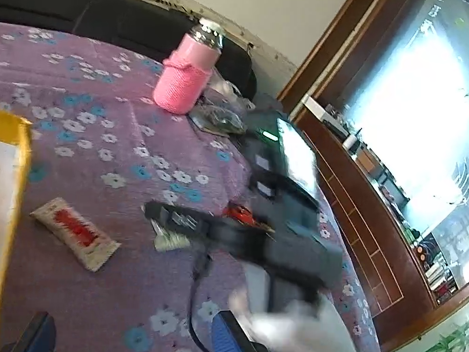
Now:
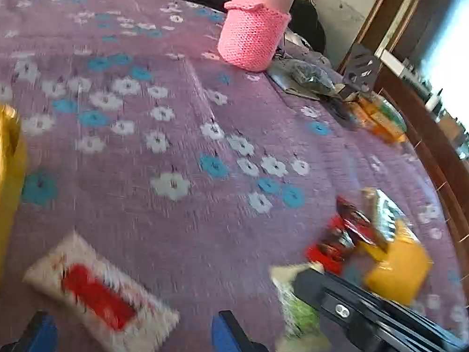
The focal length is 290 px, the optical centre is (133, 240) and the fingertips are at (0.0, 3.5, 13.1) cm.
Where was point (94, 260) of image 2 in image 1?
[71, 209]
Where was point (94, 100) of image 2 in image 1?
[66, 124]
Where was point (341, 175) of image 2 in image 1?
[234, 187]
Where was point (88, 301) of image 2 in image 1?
[69, 227]
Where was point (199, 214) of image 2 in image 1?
[129, 196]
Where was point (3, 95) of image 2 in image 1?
[6, 111]
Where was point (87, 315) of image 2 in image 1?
[69, 234]
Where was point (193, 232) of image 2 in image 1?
[126, 205]
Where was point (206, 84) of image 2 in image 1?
[140, 121]
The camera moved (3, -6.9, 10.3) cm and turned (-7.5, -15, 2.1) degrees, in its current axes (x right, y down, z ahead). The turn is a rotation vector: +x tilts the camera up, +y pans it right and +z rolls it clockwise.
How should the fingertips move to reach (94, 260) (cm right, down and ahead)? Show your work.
Same point in image 1: (71, 209)
Lens distortion: small
With the camera's turn undone = (71, 209) rotated by (7.5, 15, -2.1) degrees = (146, 172)
Parallax in y = 172 - 260 = -88 px
Pixels from centre = 172 - 240 = -68 px
Depth = (focal length × move down - pixels from centre × move ahead) / parallax = (290 × (-6.9) - (-68) × 10.3) / (-88) = (-2001 - (-700.4)) / (-88) = -1300.6 / (-88) = 14.8 cm
Right of the camera = (x - centre x) × depth / focal length = (94 - 133) × 14.8 / 290 = -2.0 cm
Down from the camera = (y - centre y) × depth / focal length = (260 - 240) × 14.8 / 290 = 1.0 cm
From the fingertips = (right, down, depth) - fingertips = (-2.0, 1.0, 14.8) - (0.0, 3.5, 13.1) = (-2.0, -2.5, 1.7) cm
Between the fingers? no
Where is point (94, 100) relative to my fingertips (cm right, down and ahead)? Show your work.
Same point in image 1: (66, 124)
Lens distortion: too large to triangulate
Estimated depth ≈ 21.9 cm
Right of the camera ≈ -3.2 cm
Down from the camera ≈ -11.6 cm
From the fingertips = (right, down, depth) - fingertips = (-3.2, -11.6, 21.9) - (0.0, 3.5, 13.1) = (-3.2, -15.1, 8.8) cm
Between the fingers? no
